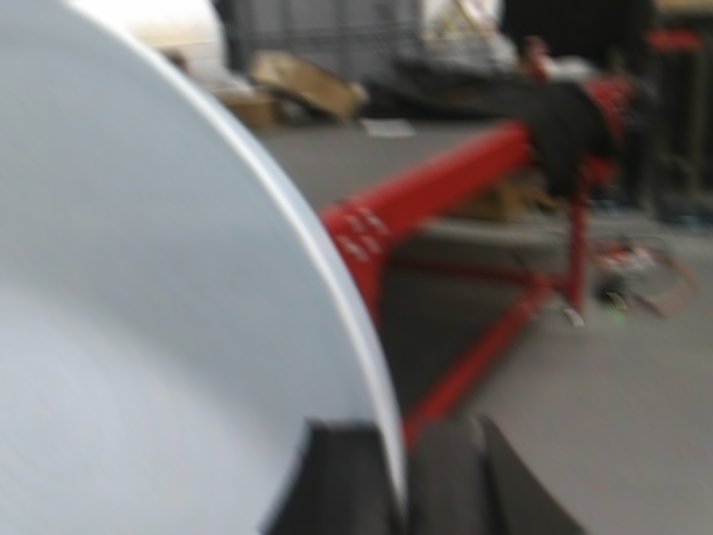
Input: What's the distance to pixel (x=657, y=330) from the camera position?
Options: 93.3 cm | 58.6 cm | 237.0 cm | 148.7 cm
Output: 237.0 cm
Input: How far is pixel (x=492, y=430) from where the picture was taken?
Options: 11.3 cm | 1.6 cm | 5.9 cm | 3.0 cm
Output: 11.3 cm
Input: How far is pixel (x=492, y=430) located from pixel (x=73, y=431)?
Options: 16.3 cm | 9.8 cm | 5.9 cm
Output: 9.8 cm
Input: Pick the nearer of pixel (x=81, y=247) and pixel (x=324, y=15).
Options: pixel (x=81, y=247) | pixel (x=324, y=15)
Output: pixel (x=81, y=247)
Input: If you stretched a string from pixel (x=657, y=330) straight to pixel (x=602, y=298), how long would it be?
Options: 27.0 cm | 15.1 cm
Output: 27.0 cm
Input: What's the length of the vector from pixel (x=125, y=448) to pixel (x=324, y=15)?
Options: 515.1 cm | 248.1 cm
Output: 248.1 cm
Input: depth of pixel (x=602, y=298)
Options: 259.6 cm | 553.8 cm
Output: 259.6 cm
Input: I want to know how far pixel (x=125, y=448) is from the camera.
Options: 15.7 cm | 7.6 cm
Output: 15.7 cm
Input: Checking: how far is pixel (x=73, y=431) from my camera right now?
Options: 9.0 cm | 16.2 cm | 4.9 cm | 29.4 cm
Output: 16.2 cm
